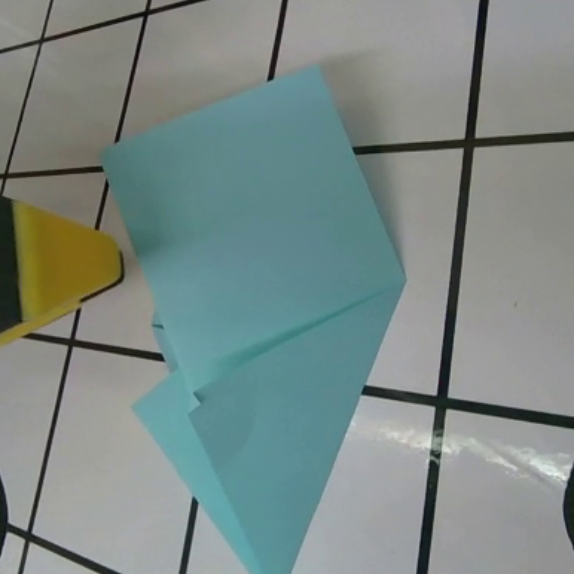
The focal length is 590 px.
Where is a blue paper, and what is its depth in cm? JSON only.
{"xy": [274, 272], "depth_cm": 23.2}
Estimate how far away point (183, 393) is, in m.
0.259
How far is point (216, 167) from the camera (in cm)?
23.7
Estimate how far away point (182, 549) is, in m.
0.250
